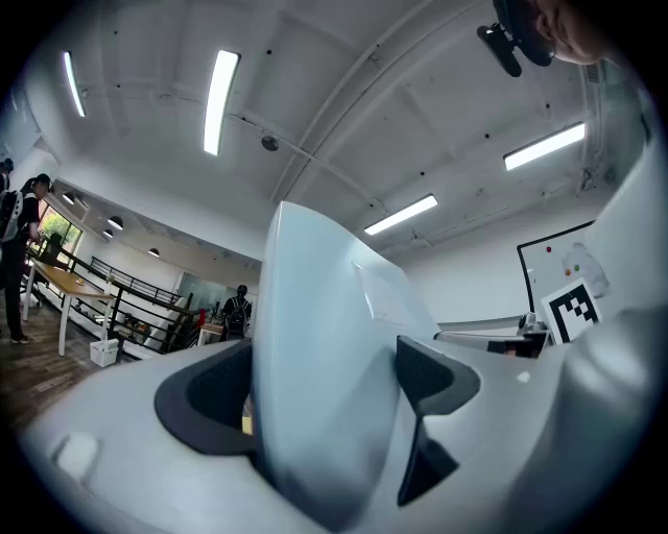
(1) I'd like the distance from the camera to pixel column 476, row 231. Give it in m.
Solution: 2.54 meters.
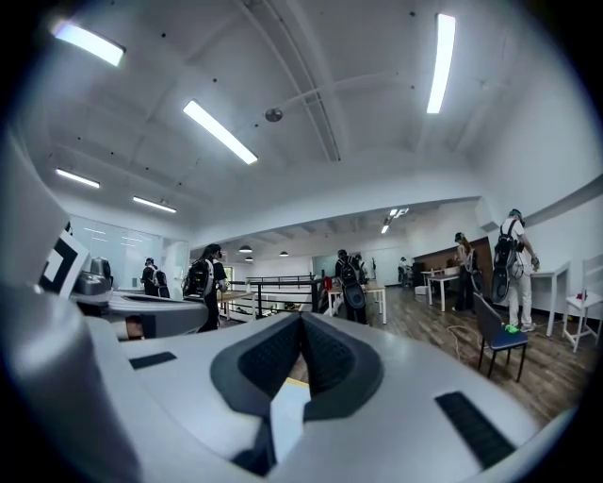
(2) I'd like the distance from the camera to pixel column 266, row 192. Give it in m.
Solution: 3.48 meters.
